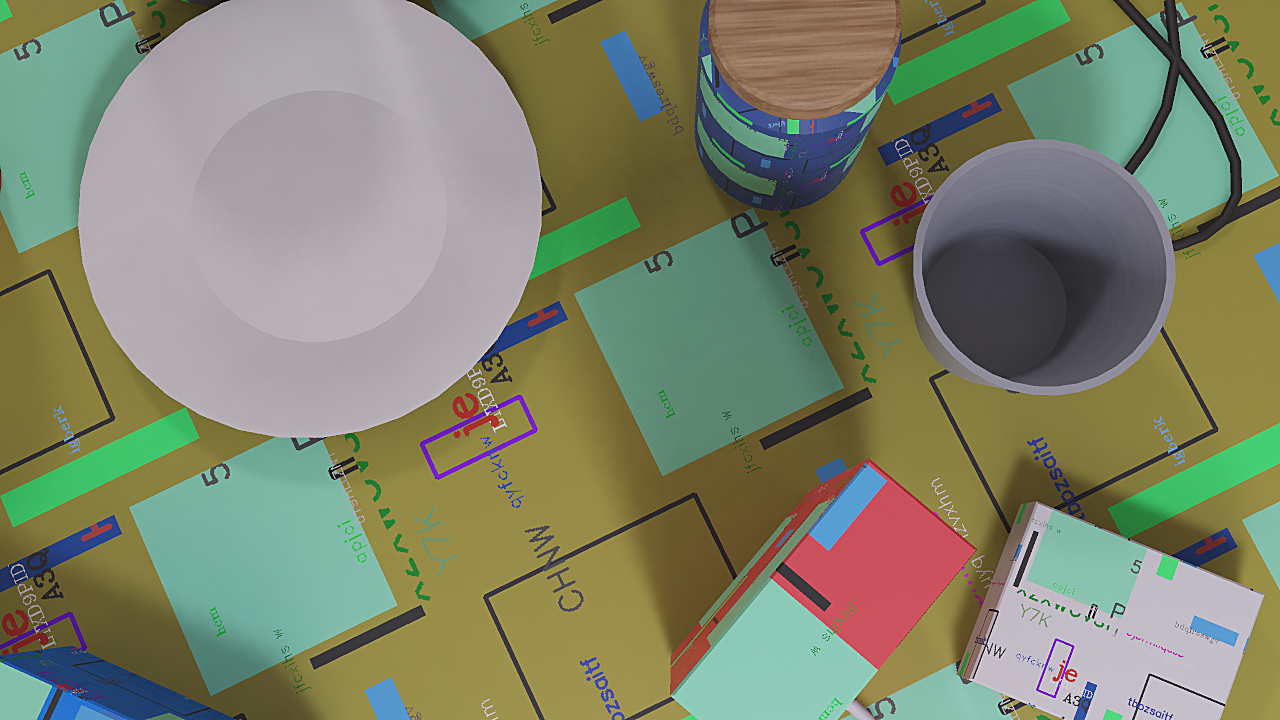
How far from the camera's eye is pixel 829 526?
1.330ft

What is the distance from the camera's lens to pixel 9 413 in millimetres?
597

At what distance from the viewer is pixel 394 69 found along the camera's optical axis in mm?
603

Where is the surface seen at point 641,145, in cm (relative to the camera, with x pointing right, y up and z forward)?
(0.1, 8.7, 60.7)

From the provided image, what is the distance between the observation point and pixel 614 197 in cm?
60.4

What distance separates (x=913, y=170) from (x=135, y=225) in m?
0.312

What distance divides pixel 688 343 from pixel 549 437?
0.067 m

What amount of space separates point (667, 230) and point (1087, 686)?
236 mm

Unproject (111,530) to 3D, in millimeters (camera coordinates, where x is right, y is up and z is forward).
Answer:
(-209, -67, 590)

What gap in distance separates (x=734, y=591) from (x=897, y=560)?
0.386ft

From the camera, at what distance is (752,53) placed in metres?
0.474

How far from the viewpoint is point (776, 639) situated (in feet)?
1.317

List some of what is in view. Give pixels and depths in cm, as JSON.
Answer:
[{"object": "box", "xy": [819, 604], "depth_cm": 40.3}]

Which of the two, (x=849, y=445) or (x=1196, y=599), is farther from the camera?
(x=849, y=445)

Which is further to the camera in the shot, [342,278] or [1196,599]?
[342,278]

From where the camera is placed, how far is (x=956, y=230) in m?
0.576

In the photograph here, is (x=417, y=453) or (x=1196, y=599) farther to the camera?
(x=417, y=453)

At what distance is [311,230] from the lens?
23.64 inches
